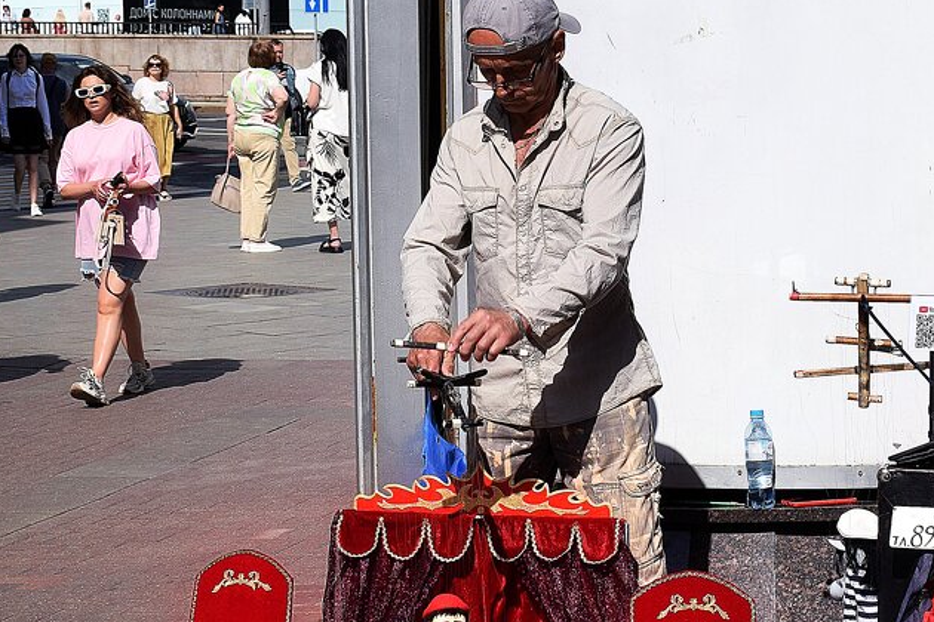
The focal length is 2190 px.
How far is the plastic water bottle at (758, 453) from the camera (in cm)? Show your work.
Opposite edges: (758, 409), (761, 509)
Actual size: about 30.4 cm
Apparent size = sqrt((761 - 758)^2 + (509 - 409)^2) = 100 px
Distance from the camera = focal length * actual size / apparent size = 2190 * 30.4 / 100 = 665.8 cm
